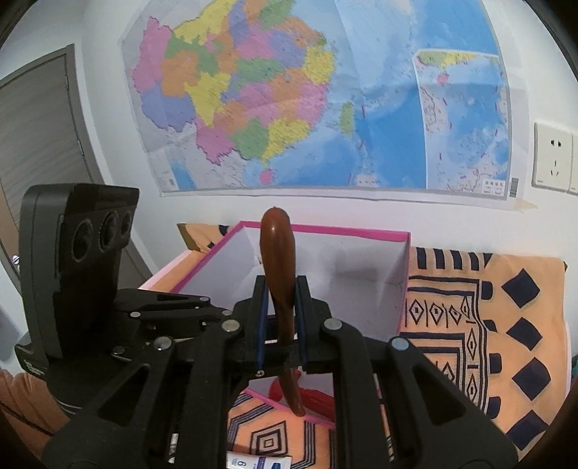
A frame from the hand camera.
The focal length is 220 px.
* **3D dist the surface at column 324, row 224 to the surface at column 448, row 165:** 23.1 centimetres.
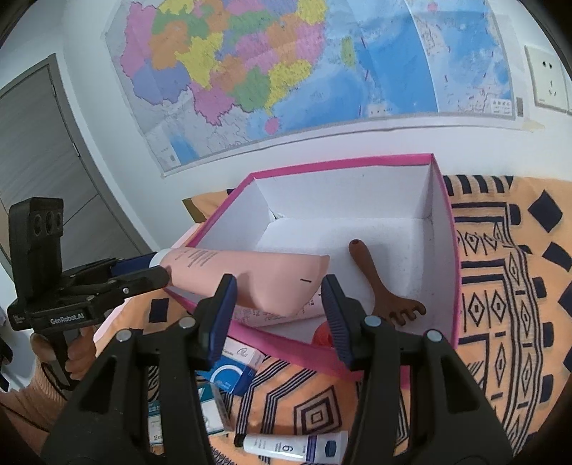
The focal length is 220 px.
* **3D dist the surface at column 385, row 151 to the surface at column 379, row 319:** 28.7 centimetres.
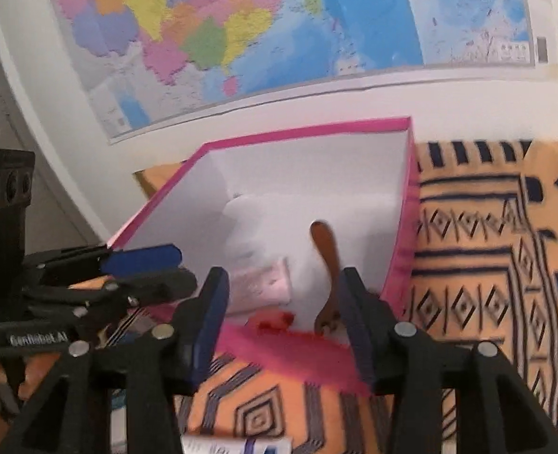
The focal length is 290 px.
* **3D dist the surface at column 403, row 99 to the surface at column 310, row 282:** 23.0 centimetres.
